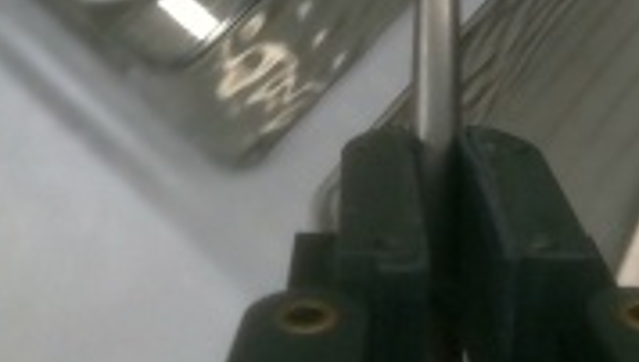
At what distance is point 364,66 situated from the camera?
0.826 feet

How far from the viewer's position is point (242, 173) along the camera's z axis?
244mm

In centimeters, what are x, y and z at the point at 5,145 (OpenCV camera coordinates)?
(-10.0, -1.2, 25.6)

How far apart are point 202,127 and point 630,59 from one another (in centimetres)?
13.6

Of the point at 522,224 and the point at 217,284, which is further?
the point at 217,284

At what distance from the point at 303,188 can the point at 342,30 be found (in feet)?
0.164

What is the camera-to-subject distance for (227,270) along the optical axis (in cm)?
23.5

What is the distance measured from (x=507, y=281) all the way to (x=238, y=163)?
18.0 centimetres

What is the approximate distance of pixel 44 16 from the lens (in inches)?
10.63

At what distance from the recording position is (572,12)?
0.785ft

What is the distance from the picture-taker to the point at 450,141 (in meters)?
0.087

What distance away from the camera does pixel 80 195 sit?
0.248 metres

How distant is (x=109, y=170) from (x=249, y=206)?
1.84 inches

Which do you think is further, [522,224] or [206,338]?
[206,338]

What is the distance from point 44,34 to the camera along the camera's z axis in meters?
0.268

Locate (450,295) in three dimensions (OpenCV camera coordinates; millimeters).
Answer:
(15, 13, 86)

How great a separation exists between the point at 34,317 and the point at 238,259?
0.204 ft

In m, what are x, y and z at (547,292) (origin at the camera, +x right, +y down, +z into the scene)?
(0.020, 0.010, 0.068)

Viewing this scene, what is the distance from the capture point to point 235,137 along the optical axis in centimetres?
22.4
